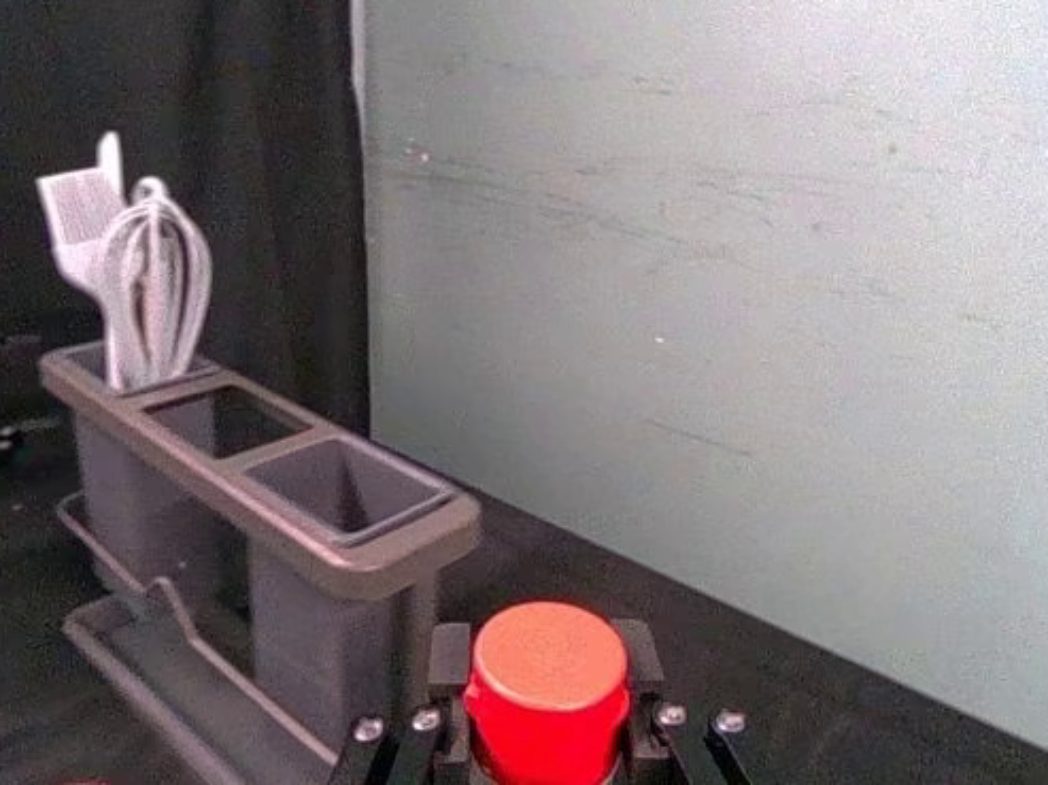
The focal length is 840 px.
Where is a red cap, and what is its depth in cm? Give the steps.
Position in the image: (549, 698)
Edges: (466, 700), (628, 700)
Span in the image = 628 - 466 = 162 px
Actual span ≈ 2.7 cm
Distance from the camera = focal length · actual span / span in the image = 840 · 2.7 / 162 = 14.0 cm
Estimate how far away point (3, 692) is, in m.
0.41
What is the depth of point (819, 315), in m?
0.73
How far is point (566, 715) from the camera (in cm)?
13.0
